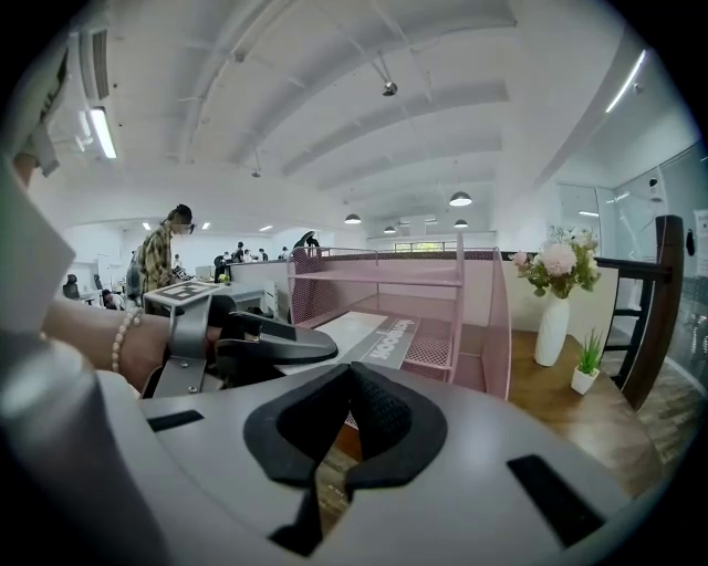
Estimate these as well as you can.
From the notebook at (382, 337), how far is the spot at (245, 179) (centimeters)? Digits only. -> 511.0
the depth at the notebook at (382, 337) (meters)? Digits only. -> 0.188
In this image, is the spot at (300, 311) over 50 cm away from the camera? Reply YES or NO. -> NO
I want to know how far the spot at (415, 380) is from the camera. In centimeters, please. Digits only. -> 7.7
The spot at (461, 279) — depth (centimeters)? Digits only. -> 12.3
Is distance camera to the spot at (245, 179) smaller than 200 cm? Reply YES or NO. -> NO
